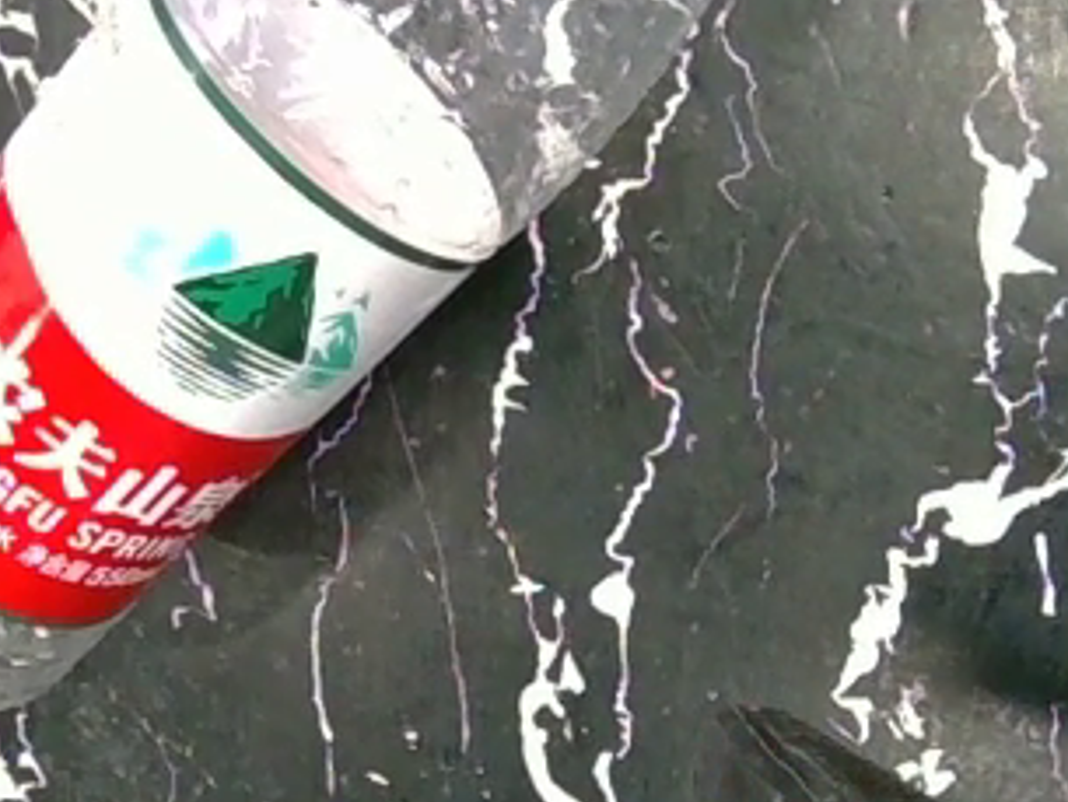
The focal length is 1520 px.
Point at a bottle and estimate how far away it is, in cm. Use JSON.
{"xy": [414, 1], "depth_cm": 17.9}
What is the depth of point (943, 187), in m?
0.205
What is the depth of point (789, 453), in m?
0.222
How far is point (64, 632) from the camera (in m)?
0.250
